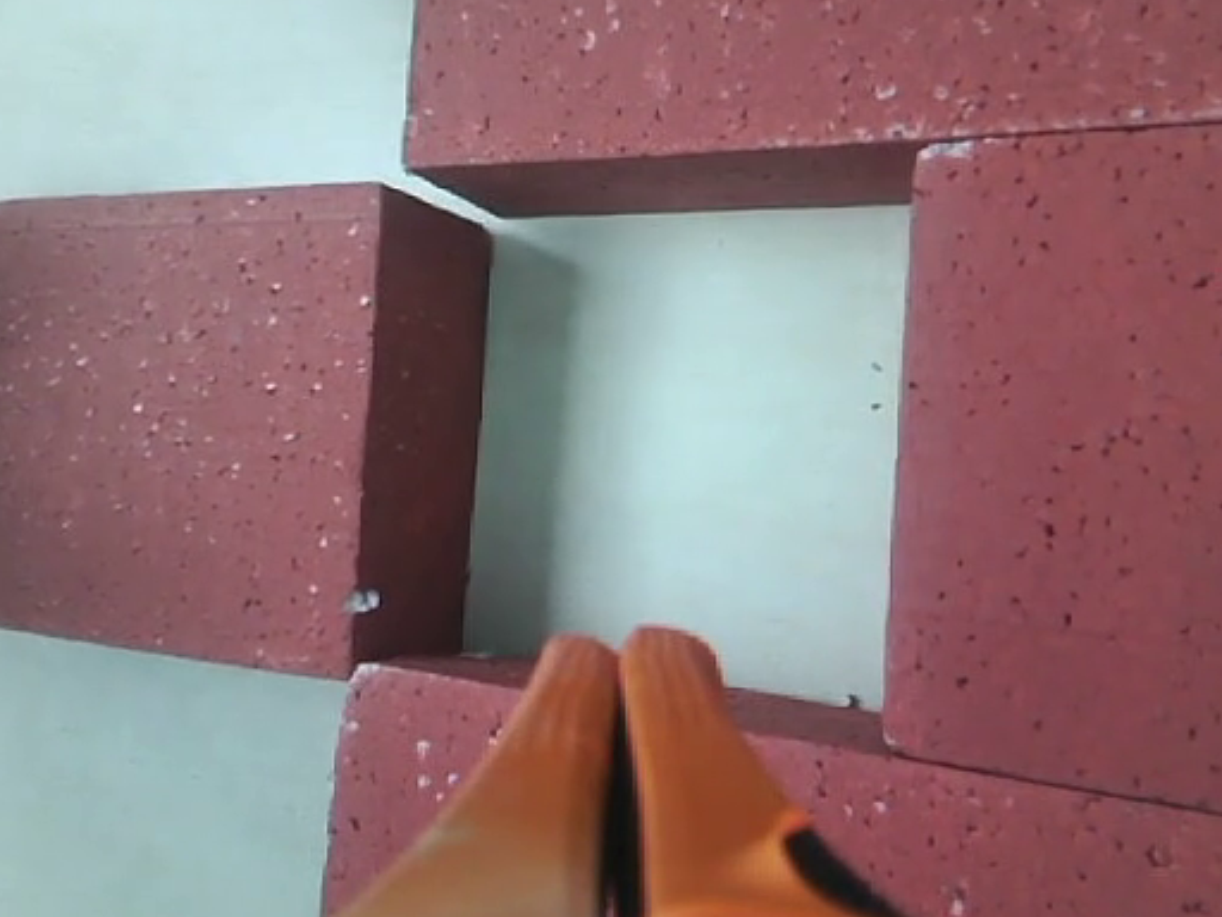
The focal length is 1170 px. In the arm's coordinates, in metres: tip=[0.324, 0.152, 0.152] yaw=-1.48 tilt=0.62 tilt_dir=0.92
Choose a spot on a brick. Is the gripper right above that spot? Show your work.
Brick: pixel (173, 421)
Where the gripper would land: (901, 606)
Error right in the picture: about -0.189 m
Error up in the picture: about 0.036 m
Picture right, in the arm's axes = (cos(yaw), sin(yaw)) = (cos(-1.48), sin(-1.48)) = (0.091, -0.996)
Picture up, in the arm's axes = (-sin(yaw), cos(yaw)) = (0.996, 0.091)
Move = error right * picture right + error up * picture up = -0.189 * (0.091, -0.996) + 0.036 * (0.996, 0.091) = (0.019, 0.192) m
New position = tip + move = (0.324, 0.152) + (0.019, 0.192) = (0.343, 0.344) m
Distance to move = sqrt(0.019^2 + 0.192^2) = 0.193 m
Lined up (within 0.02 m)? 0.193 >= 0.02, so no
